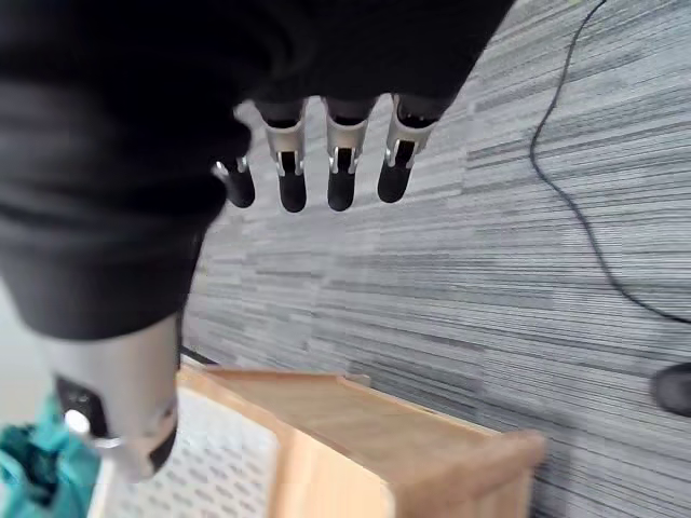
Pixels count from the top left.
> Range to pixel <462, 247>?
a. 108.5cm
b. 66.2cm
b
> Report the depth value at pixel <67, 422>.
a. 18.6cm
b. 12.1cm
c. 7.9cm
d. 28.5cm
c
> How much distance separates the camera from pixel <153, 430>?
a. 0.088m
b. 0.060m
a
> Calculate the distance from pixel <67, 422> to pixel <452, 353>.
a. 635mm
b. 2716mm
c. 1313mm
a
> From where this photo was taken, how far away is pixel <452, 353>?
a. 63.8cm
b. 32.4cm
a
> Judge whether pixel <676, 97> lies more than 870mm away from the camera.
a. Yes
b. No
b
